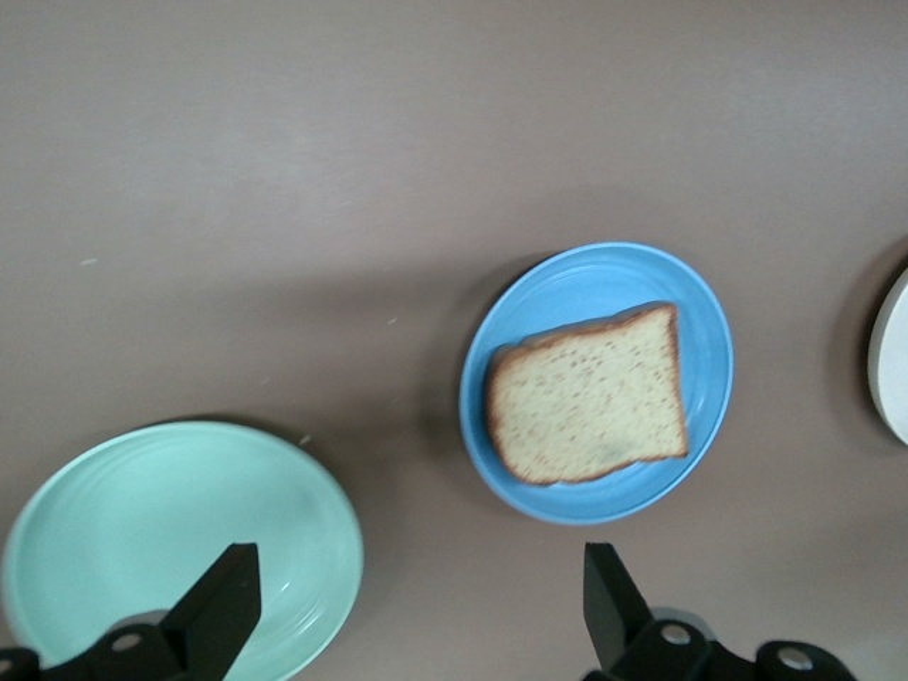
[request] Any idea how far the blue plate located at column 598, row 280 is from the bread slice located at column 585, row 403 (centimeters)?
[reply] Looks like 8.3 centimeters.
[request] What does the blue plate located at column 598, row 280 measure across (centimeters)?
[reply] Maybe 20.1 centimeters.
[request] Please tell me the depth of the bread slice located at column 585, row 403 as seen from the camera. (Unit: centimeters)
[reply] That's 37.0 centimeters.
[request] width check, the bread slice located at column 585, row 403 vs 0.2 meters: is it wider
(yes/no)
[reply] no
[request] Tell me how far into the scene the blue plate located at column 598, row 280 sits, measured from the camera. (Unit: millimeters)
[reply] Maybe 368 millimeters.
